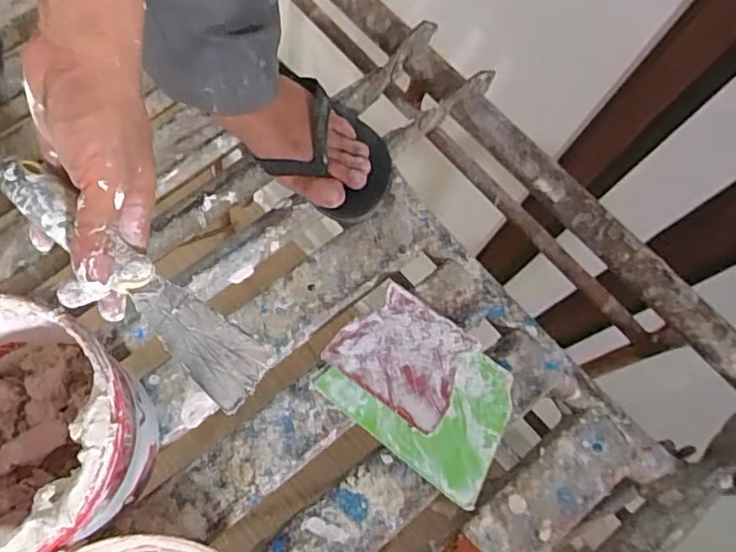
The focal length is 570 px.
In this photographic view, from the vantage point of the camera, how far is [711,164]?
957mm

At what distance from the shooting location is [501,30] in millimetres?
948

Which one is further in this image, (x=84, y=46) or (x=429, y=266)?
(x=429, y=266)

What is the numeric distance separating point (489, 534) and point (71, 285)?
0.423m

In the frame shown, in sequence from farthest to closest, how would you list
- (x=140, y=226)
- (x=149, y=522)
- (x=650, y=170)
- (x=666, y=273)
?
(x=650, y=170), (x=666, y=273), (x=149, y=522), (x=140, y=226)

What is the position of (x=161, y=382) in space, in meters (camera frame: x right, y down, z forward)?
(-0.199, 0.103, 0.530)

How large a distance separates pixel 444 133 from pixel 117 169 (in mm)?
558

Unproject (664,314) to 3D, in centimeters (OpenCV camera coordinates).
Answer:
(30.9, 4.1, 66.5)

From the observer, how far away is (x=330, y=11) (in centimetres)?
82.2

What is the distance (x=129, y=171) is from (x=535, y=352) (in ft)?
1.452

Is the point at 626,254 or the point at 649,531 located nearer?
the point at 649,531

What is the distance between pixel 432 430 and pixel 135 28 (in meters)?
0.420

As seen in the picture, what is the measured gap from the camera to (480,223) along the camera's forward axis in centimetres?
126.4

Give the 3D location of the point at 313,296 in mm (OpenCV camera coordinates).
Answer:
(-58, 21, 581)

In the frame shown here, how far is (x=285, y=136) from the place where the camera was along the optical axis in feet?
1.913

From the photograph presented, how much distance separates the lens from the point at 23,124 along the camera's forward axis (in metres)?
0.602

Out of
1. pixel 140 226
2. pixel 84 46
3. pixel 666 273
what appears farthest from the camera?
pixel 666 273

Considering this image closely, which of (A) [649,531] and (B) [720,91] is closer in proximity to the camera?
(A) [649,531]

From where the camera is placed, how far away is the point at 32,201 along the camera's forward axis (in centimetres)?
29.6

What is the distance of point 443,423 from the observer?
1.804 feet

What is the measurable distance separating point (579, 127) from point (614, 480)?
51.0cm

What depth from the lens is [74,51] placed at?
0.261m

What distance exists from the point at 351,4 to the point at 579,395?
1.737 ft
